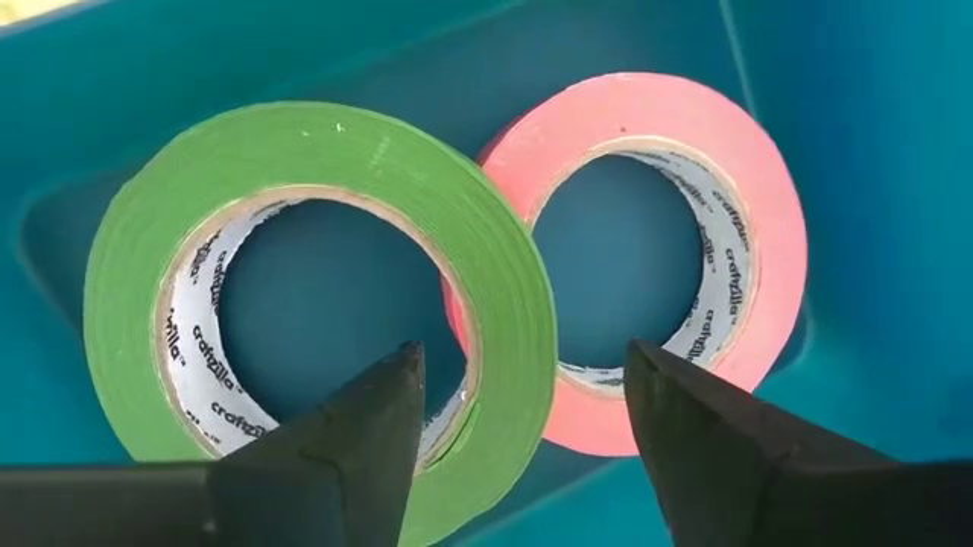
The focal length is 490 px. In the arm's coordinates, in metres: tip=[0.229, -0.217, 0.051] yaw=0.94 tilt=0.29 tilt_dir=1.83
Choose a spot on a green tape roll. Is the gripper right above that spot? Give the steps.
Green tape roll: at (278, 154)
Going straight down, the gripper lands at: (520, 351)
Gap right in the picture ≈ -0.054 m
Gap up in the picture ≈ 0.046 m
Picture right, in the arm's axes = (cos(yaw), sin(yaw)) = (cos(0.94), sin(0.94)) = (0.590, 0.808)
Picture up, in the arm's axes = (-sin(yaw), cos(yaw)) = (-0.808, 0.590)
Move = gap right × picture right + gap up × picture up = -0.054 × (0.590, 0.808) + 0.046 × (-0.808, 0.590) = (-0.069, -0.016) m
Target = tip + move = (0.229, -0.217) + (-0.069, -0.016) = (0.160, -0.233) m
Distance to move = √((-0.069)² + (-0.016)²) = 0.071 m
Lined up (within 0.02 m)? 0.071 ≥ 0.02, so no
